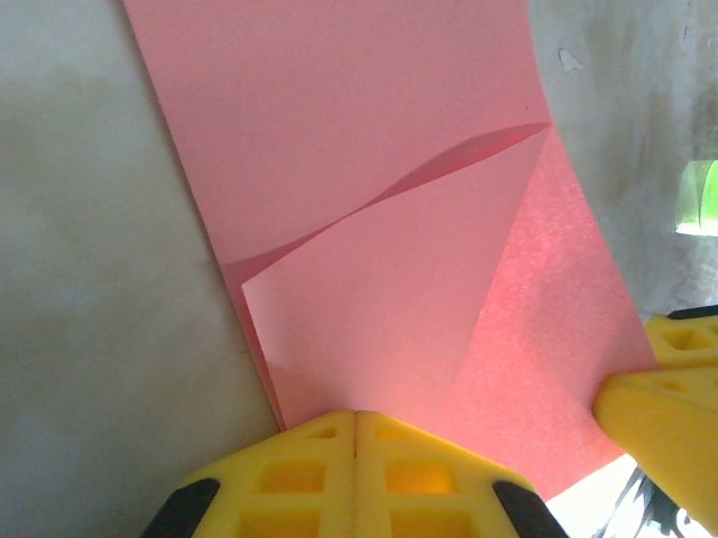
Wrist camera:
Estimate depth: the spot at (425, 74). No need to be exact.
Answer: 4 inches
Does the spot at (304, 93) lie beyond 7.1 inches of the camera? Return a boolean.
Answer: False
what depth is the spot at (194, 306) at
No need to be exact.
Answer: 3 inches
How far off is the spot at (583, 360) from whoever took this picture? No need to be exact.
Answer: 5 inches
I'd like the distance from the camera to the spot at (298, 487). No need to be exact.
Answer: 3 inches
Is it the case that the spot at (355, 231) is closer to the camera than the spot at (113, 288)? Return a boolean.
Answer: False
